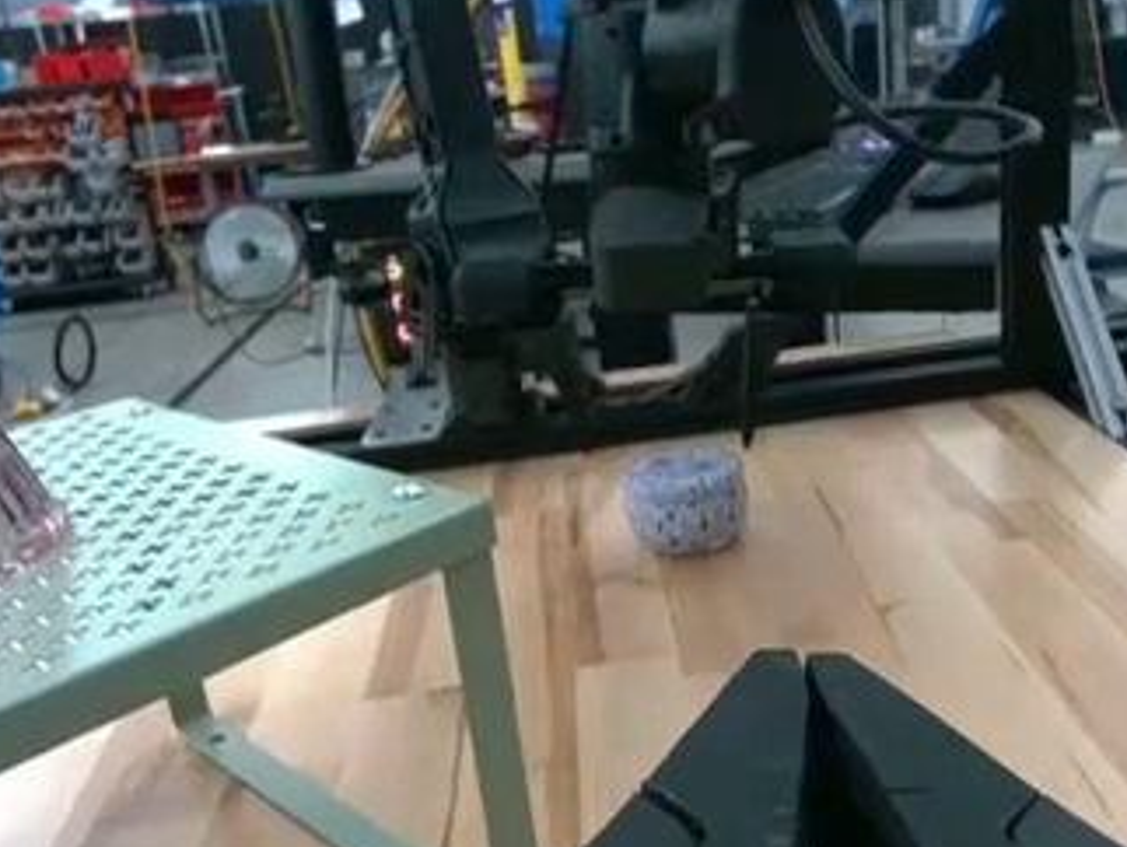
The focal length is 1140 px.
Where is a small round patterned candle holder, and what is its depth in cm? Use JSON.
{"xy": [684, 495], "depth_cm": 54.5}
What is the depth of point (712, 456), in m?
0.572
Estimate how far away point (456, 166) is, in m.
0.637
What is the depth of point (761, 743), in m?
0.084
